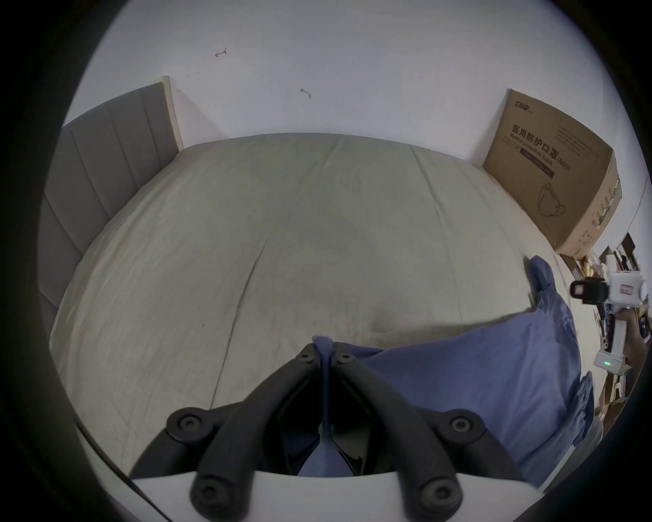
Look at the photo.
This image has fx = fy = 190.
Q1. What's the distance from my viewpoint to pixel (254,405)?
A1. 52 mm

Q2. depth from camera for pixel (411,370)
A2. 147 mm

Q3. Can you tell how far pixel (264,169) is from the camera?
A3. 425 mm

Q4. What's the z-distance of pixel (217,414) from the camera?
A4. 48 mm

Q5. Which object, pixel (396,192) or pixel (461,311), has more distance to the camera?
A5. pixel (396,192)

Q6. What's the camera depth reading for pixel (329,177)?
A6. 404 mm

